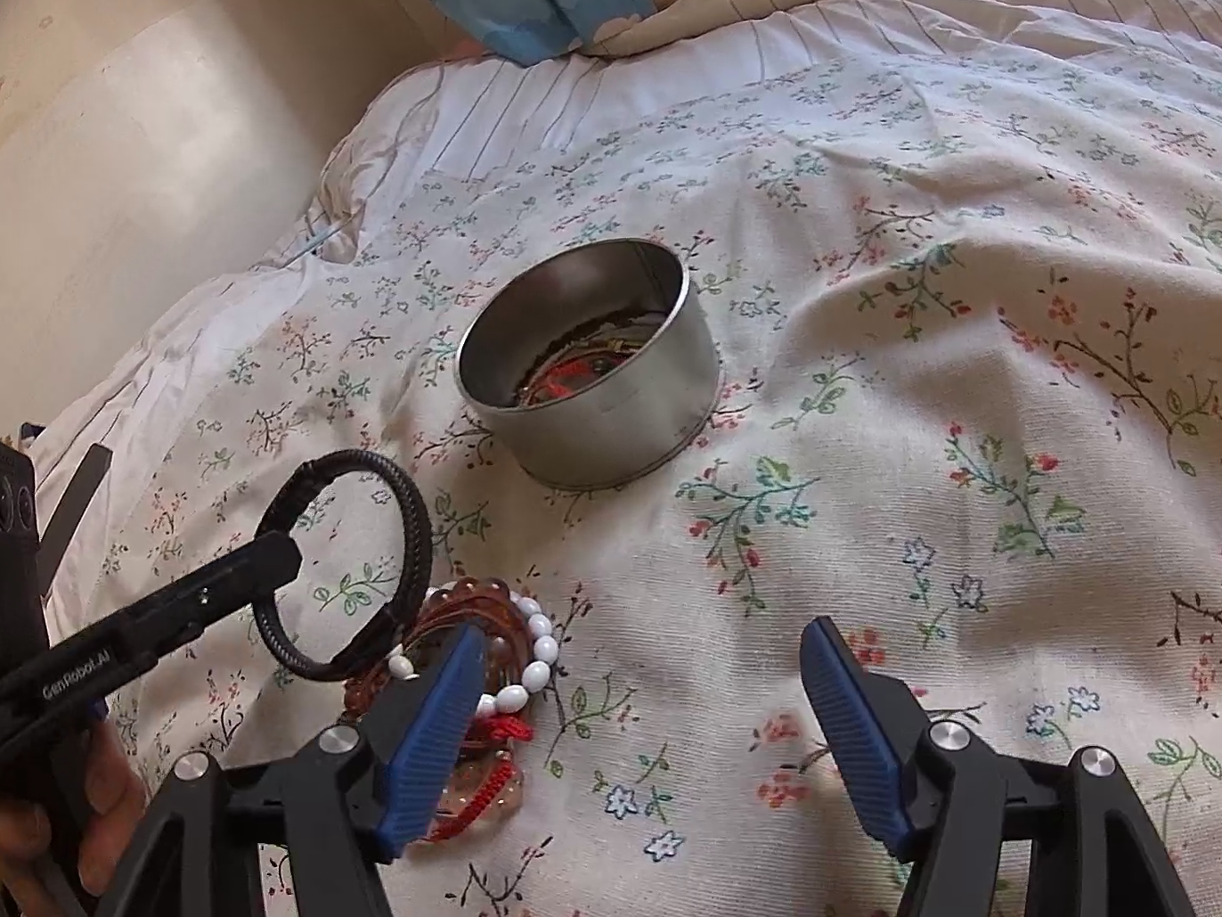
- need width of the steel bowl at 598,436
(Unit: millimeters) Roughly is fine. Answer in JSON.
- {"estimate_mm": 88}
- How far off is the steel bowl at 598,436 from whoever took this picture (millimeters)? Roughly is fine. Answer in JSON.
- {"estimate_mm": 188}
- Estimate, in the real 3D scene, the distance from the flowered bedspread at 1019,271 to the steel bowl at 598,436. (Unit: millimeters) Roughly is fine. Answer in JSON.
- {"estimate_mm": 157}
